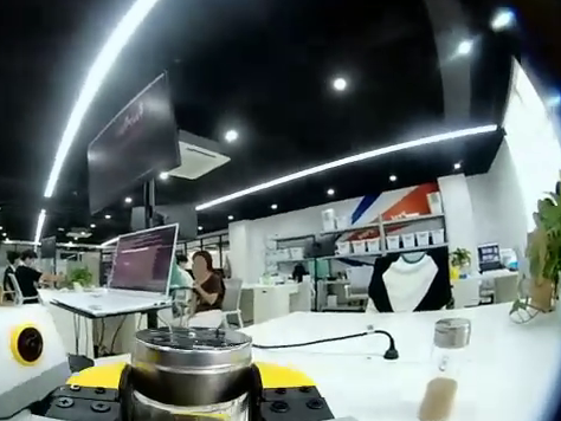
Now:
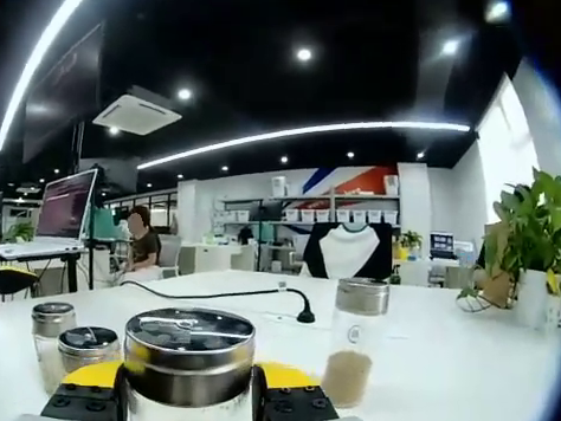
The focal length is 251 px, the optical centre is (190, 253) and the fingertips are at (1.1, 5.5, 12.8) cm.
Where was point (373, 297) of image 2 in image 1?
[461, 333]
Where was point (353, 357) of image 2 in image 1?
[445, 382]
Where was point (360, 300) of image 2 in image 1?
[452, 338]
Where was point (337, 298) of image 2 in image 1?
[434, 338]
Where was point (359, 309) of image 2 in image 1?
[450, 344]
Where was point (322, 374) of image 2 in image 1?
[419, 400]
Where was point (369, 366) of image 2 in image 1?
[456, 387]
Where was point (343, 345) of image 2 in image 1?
[435, 374]
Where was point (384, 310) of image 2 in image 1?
[467, 342]
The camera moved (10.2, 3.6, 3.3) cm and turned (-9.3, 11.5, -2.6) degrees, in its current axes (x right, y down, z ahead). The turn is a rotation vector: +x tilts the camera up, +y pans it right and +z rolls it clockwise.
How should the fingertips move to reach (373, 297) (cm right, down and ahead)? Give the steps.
Match in image 1: (461, 333)
Lens distortion: too large to triangulate
Depth by eye ≈ 16.8 cm
Right of the camera ≈ 15.5 cm
Down from the camera ≈ 3.7 cm
From the fingertips = (right, down, depth) − fingertips = (15.5, 3.7, 16.8) − (1.1, 5.5, 12.8) = (14.4, -1.8, 4.0) cm
Between the fingers? no
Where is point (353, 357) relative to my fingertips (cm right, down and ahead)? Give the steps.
Match in image 1: (445, 382)
Lens distortion: too large to triangulate
Depth by eye ≈ 17.8 cm
Right of the camera ≈ 14.8 cm
Down from the camera ≈ 9.5 cm
From the fingertips = (right, down, depth) − fingertips = (14.8, 9.5, 17.8) − (1.1, 5.5, 12.8) = (13.7, 4.0, 5.0) cm
Between the fingers? no
